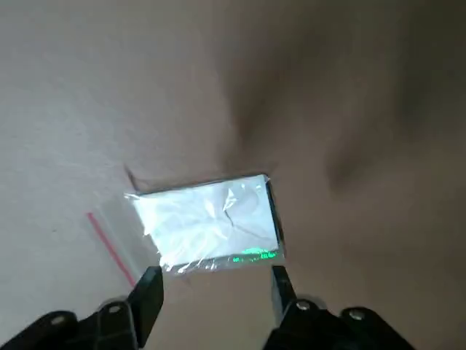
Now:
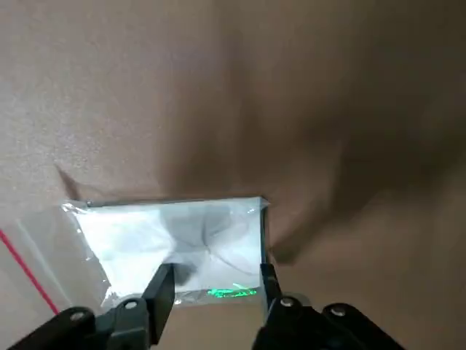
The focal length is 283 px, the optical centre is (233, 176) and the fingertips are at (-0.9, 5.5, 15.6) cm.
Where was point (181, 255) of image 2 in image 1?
[211, 227]
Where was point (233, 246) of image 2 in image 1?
[250, 217]
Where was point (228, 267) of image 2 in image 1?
[248, 235]
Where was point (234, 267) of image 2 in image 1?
[253, 235]
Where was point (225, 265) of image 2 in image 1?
[245, 234]
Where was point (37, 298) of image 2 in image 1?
[115, 268]
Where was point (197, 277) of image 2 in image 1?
[224, 245]
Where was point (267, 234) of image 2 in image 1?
[275, 204]
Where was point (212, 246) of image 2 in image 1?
[233, 218]
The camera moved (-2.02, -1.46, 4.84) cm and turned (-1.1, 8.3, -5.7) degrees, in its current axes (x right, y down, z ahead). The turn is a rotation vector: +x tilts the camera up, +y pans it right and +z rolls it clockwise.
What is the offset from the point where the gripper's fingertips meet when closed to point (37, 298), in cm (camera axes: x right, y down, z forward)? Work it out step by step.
Same point in image 1: (115, 268)
Lens distortion: small
Corrected for the turn = (115, 268) rotated by (1.1, -8.3, 5.7) degrees = (55, 254)
Shift in y = 254 − 298 = -44 px
Pixels from centre = 254 − 176 = 78 px
Depth = (focal length × move down − pixels from centre × move ahead) / shift = (283 × (-1.46) − 78 × 4.84) / (-44) = (-413.18 − 377.52) / (-44) = -790.7 / (-44) = 18.0 cm
Right of the camera ≈ -12.6 cm
Down from the camera ≈ 7.9 cm
Offset = (right, down, depth) − fingertips = (-12.6, 7.9, 18.0) − (-0.9, 5.5, 15.6) = (-11.7, 2.4, 2.4) cm
Between the fingers? no
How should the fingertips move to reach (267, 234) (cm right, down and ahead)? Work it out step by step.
Same point in image 1: (275, 204)
Lens distortion: small
Corrected for the turn = (275, 204) rotated by (1.1, -8.3, 5.7) degrees = (231, 200)
Shift in x = 231 − 267 = -36 px
Pixels from centre = 231 − 233 = -2 px
Depth = (focal length × move right − pixels from centre × move ahead) / shift = (283 × (-2.02) − (-2) × 4.84) / (-36) = (-571.66 − (-9.68)) / (-36) = -561.98 / (-36) = 15.6 cm
Right of the camera = (x − centre x) × depth / focal length = (267 − 233) × 15.6 / 283 = 1.9 cm
Down from the camera = (y − centre y) × depth / focal length = (234 − 176) × 15.6 / 283 = 3.2 cm
Offset = (right, down, depth) − fingertips = (1.9, 3.2, 15.6) − (-0.9, 5.5, 15.6) = (2.8, -2.3, 0.0) cm
Between the fingers? no
